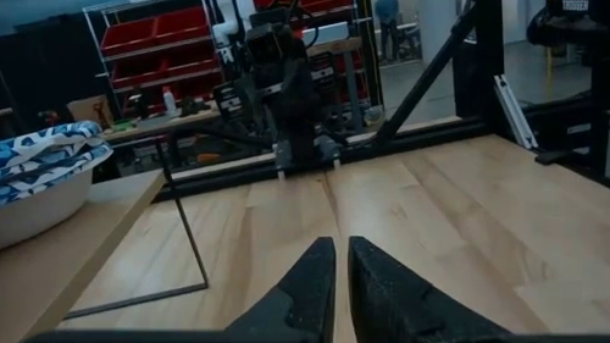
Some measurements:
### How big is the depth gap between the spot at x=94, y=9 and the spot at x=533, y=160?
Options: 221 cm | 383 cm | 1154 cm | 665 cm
383 cm

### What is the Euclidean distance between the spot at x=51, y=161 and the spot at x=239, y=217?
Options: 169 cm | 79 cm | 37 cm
37 cm

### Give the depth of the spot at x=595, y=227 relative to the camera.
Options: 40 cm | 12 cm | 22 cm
40 cm

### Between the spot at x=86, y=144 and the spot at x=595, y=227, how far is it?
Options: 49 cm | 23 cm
49 cm

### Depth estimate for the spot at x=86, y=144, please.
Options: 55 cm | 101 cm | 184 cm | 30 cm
30 cm

